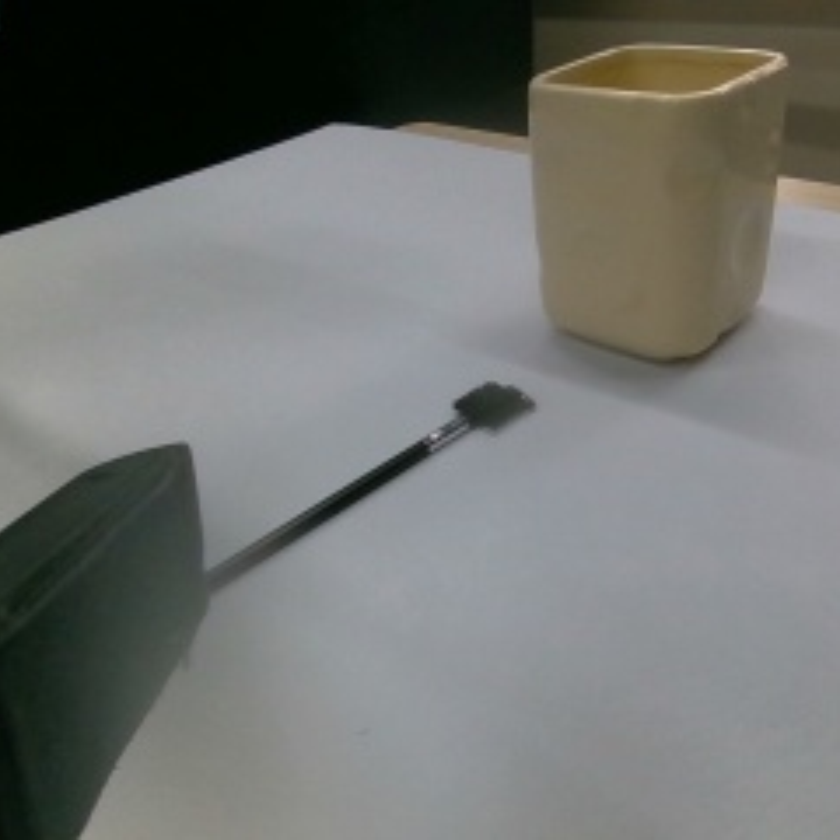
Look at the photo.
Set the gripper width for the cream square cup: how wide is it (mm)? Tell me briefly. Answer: The true width of the cream square cup is 95mm.
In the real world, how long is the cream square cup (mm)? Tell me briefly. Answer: The object referred to as the cream square cup is roughly 137mm long.
